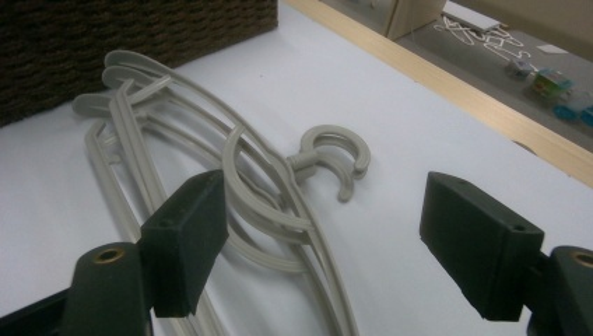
The camera is separated from the round hook @ 333,158 by 0.296 m.
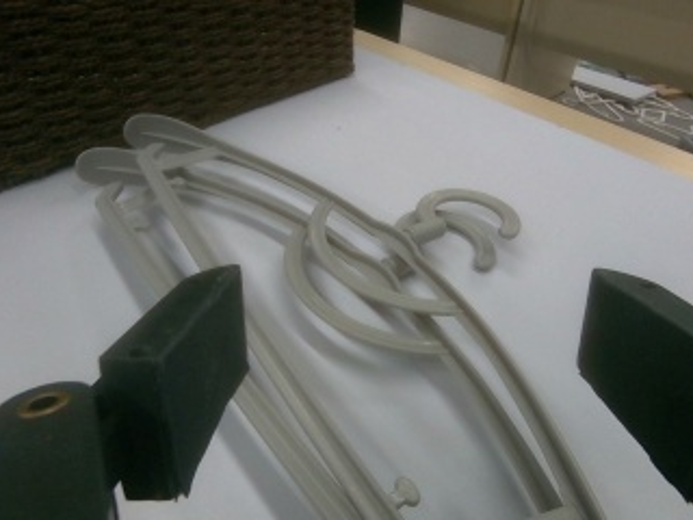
The camera is separated from the basket @ 128,76 by 0.352 m.
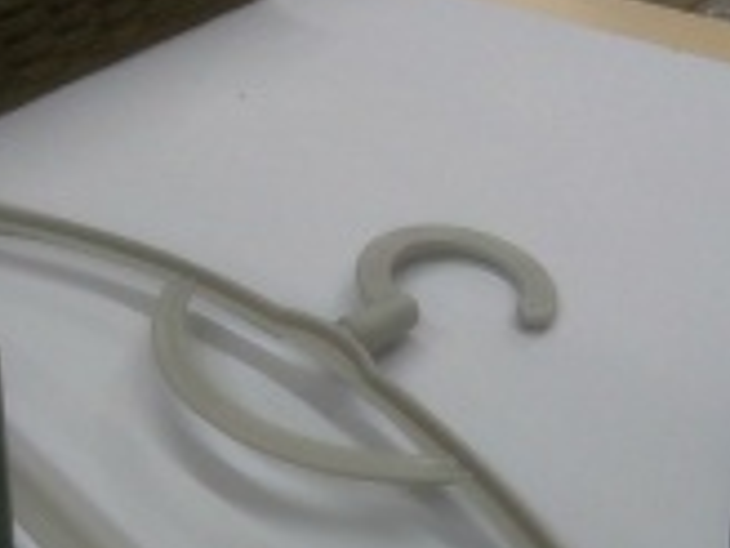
The camera is separated from the point at 73,233 by 0.326 m.
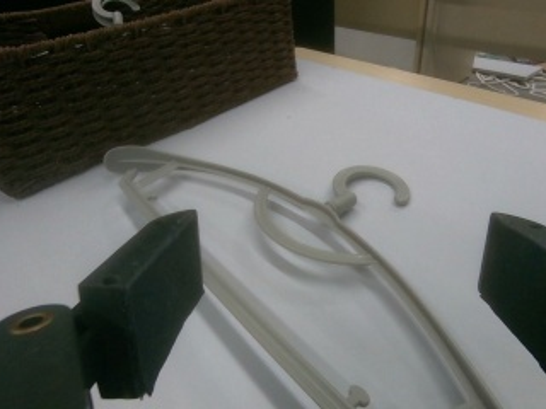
The camera is separated from the point at 519,384 by 0.174 m.
